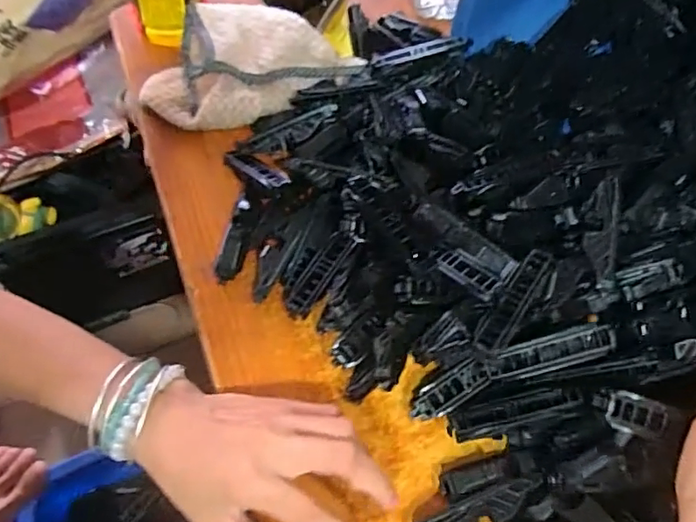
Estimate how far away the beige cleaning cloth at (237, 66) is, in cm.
46.0
